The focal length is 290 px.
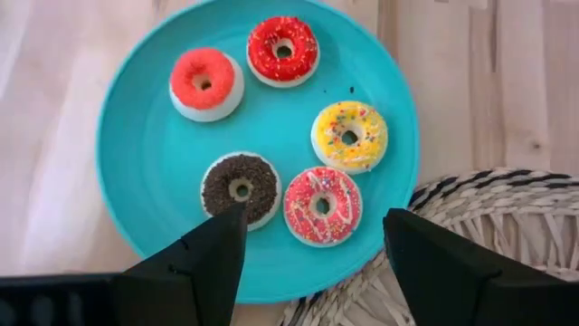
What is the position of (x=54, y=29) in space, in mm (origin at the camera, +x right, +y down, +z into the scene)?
(-176, -101, 214)

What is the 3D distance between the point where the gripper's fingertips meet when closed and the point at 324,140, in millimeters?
82

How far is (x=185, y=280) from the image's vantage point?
56 mm

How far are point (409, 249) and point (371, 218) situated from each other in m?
0.099

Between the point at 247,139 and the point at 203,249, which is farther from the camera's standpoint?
the point at 247,139

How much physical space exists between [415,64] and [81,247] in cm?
26.4

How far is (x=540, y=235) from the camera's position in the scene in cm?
19.2

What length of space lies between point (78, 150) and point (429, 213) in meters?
0.241

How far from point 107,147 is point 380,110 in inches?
6.95

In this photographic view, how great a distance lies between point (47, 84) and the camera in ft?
0.678

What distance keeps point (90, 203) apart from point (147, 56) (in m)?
0.104

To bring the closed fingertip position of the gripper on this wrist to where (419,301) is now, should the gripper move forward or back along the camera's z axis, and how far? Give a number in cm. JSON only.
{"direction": "back", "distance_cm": 2.8}

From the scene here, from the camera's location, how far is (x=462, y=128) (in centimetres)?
20.9

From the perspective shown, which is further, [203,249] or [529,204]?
[529,204]

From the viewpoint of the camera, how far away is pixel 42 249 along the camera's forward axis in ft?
0.611

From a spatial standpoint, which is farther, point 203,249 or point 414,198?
point 414,198

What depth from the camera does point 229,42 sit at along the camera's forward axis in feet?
0.683

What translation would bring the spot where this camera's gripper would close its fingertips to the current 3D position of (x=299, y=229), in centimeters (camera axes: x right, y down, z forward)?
(-0.5, 1.9, 6.4)

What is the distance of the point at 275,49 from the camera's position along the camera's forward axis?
20.0cm

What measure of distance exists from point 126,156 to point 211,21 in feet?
0.353

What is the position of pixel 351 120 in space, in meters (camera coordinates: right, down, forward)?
(0.038, -0.028, 0.186)

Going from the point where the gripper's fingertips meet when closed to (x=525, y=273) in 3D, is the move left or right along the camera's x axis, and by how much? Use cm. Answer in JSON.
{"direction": "right", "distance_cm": 3.8}

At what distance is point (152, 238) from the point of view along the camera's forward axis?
6.87 inches

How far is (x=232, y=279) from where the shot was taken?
0.280ft

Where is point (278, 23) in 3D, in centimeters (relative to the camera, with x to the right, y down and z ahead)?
(-0.9, -9.4, 19.5)
